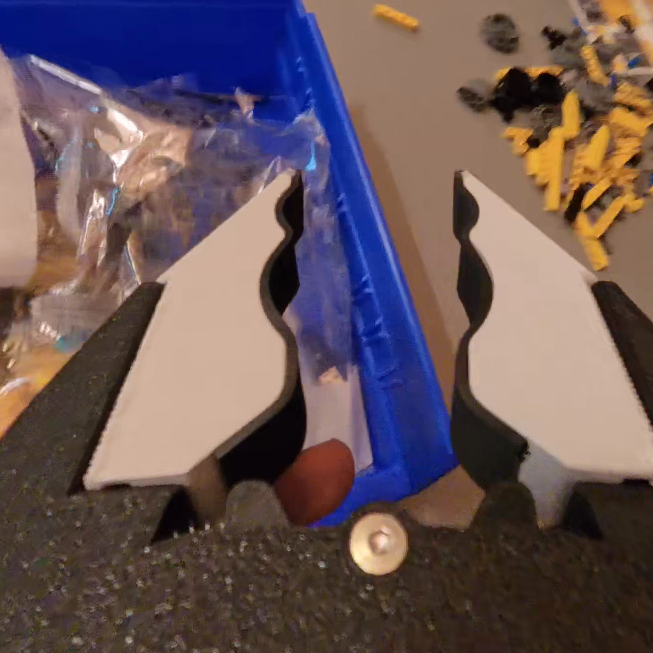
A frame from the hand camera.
### Between the spot at pixel (312,54) and the spot at pixel (290,627), which is further from where the shot was taken?
spot at pixel (312,54)

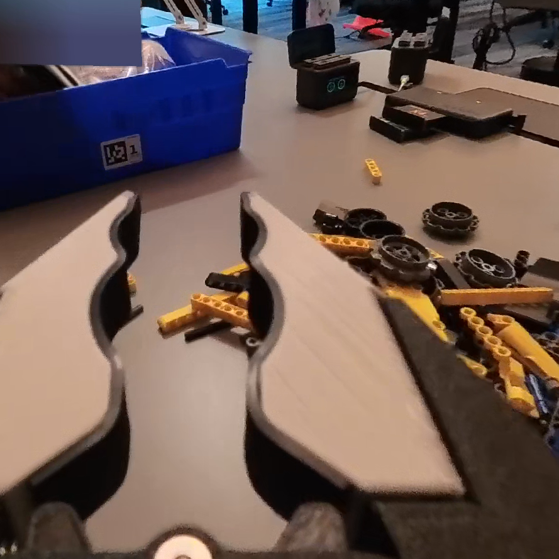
### Between the spot at pixel (283,471) and the spot at pixel (442,282), which is further from where the shot was taken?
spot at pixel (442,282)

